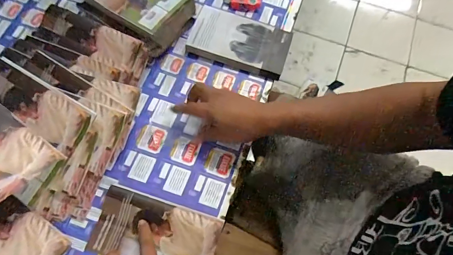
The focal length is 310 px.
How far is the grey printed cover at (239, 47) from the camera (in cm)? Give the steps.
Opposite edges: (191, 27), (286, 58)
True span ≈ 18.2 cm
Span in the image = sqrt((286 - 191)^2 + (58 - 27)^2) = 100 px
Depth = focal length * true span / span in the image = 310 * 18.2 / 100 = 56.4 cm
